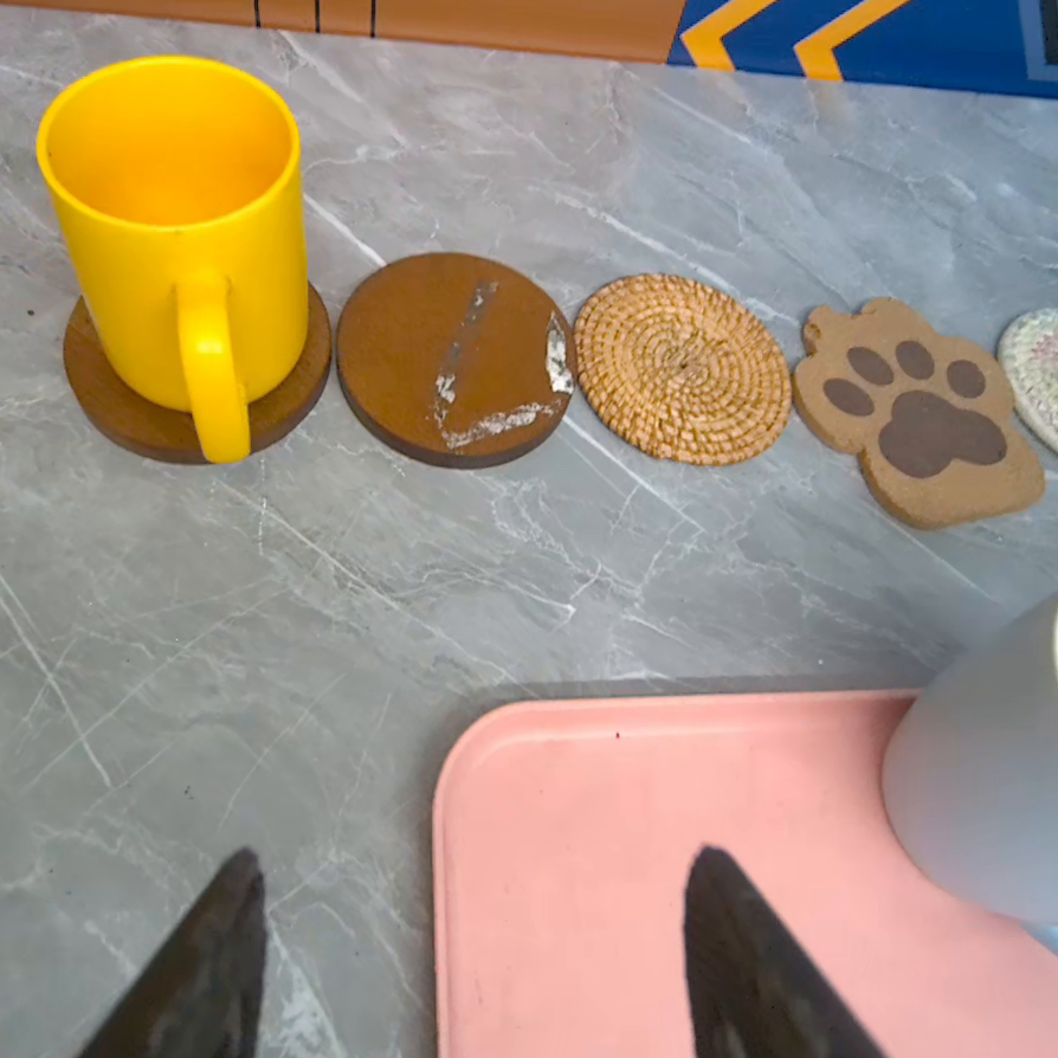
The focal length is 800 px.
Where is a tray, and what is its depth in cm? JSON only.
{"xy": [581, 794], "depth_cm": 27.1}
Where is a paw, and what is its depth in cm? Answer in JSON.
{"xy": [904, 394], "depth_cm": 38.5}
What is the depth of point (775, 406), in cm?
37.2
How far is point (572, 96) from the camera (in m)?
0.49
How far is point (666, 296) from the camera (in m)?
0.40
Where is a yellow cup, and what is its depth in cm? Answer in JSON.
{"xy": [171, 143], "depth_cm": 29.5}
